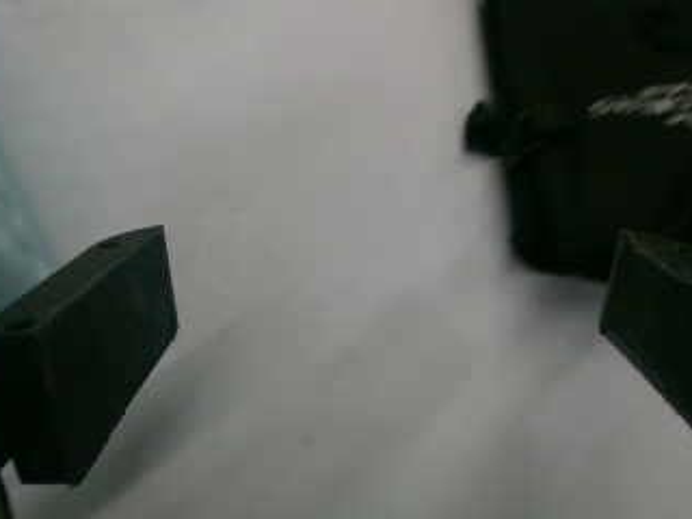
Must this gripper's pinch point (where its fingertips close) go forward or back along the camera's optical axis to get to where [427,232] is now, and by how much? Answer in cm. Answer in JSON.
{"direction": "forward", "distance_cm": 2.8}

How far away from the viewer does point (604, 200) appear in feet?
0.366

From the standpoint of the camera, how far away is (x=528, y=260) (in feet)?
0.438

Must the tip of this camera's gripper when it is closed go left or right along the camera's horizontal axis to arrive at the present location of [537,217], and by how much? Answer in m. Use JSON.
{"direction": "right", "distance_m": 0.044}

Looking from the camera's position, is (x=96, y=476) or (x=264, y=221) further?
(x=264, y=221)

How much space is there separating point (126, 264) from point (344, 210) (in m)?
0.072

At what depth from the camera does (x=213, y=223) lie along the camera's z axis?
13.3cm

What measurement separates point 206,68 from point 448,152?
0.084 meters

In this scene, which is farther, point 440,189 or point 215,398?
point 440,189

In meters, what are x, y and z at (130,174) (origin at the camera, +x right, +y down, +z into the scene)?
(-0.063, -0.025, 0.139)

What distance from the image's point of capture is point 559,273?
13.1cm

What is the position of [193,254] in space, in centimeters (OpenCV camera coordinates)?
(-4.1, -0.1, 12.9)

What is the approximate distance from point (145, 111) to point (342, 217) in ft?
0.234

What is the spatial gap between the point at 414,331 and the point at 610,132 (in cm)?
7.2

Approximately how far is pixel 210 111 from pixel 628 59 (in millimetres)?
122

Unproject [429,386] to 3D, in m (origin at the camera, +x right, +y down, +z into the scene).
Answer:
(0.021, 0.032, 0.118)

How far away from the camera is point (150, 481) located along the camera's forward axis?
106 millimetres

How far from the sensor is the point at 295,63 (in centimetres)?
15.9

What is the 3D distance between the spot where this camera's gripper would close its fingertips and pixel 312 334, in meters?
0.032

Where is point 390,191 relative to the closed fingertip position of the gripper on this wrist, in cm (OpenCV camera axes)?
(0.6, -1.6, 3.3)

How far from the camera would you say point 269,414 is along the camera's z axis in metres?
0.113

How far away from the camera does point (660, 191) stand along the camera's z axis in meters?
0.108

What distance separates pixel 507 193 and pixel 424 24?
74 millimetres

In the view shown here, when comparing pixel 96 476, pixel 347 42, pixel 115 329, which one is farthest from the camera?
pixel 347 42

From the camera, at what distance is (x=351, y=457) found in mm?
110

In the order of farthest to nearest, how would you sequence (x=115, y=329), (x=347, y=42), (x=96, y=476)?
(x=347, y=42), (x=96, y=476), (x=115, y=329)

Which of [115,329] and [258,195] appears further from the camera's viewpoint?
[258,195]
